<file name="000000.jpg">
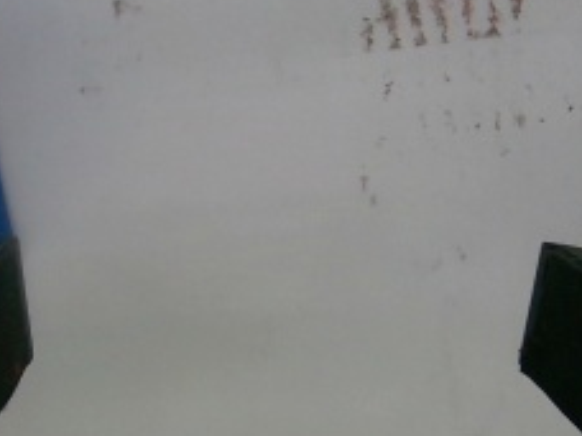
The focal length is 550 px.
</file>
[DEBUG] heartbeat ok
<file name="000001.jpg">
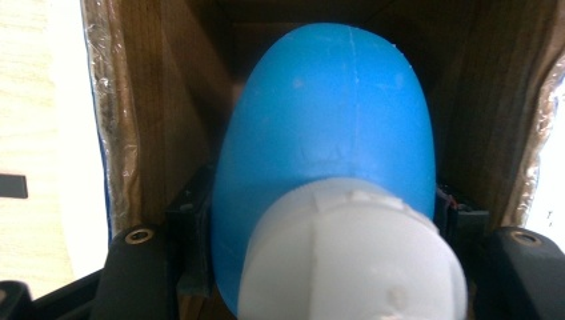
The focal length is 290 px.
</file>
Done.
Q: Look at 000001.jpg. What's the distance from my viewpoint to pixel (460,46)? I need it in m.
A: 0.095 m
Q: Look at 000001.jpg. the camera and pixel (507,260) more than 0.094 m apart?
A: No
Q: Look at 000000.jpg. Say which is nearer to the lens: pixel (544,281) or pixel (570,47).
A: Pixel (544,281)
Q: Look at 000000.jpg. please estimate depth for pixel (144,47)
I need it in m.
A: 0.258 m
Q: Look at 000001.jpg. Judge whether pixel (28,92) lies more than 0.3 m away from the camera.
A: No
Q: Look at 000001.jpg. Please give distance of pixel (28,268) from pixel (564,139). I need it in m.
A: 0.469 m
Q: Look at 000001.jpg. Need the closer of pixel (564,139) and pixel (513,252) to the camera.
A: Pixel (513,252)
